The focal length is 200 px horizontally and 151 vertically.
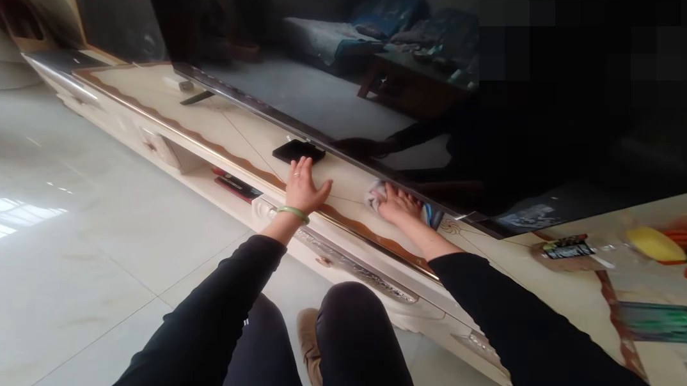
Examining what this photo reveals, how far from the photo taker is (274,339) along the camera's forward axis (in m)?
0.368

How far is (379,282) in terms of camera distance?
0.503m

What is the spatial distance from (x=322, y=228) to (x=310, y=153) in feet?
0.815

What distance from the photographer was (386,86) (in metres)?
2.085

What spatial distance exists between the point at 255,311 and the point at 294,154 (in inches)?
19.39

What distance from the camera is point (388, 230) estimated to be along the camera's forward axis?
1.406 ft

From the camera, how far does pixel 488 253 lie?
505 mm

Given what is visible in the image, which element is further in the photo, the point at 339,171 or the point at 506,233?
the point at 506,233

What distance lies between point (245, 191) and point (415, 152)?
0.619m

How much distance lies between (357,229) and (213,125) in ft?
1.638

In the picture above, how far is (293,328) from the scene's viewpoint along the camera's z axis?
56.3cm

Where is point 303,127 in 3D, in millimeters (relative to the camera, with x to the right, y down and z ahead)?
(-121, -255, 596)

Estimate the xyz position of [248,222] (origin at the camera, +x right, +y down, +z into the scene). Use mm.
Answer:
(-327, 135, 631)

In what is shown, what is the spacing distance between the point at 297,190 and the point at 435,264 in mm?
282

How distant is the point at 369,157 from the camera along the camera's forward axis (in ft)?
1.909

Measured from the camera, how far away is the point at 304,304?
64.8cm

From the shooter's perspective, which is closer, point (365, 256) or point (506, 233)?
point (365, 256)

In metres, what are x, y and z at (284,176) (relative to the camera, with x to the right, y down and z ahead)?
(-0.135, -0.049, 0.438)

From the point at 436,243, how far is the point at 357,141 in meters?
0.378

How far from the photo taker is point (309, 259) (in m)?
0.604
